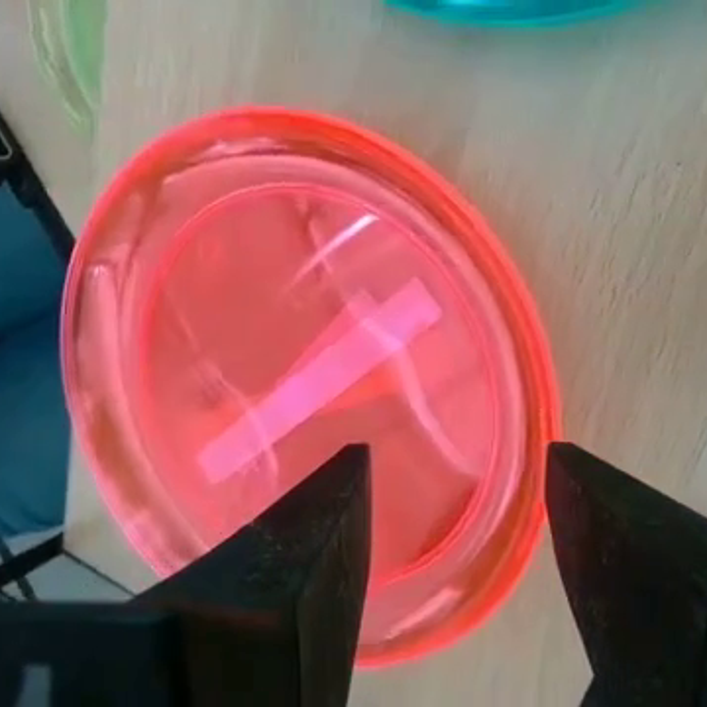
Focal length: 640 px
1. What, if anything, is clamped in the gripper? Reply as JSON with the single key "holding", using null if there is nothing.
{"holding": null}
2. How far should I advance the hand so its fingertips are level with the pink plate near (305, 383)? Tell me briefly.
75 millimeters along the approach axis.
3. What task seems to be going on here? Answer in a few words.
handling tableware on a table
4. How far to the left or right of where the gripper is pointing is the pink plate near (305, 383)? Tell me briefly.
That's 40 millimeters to the left.
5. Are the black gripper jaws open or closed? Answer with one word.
open
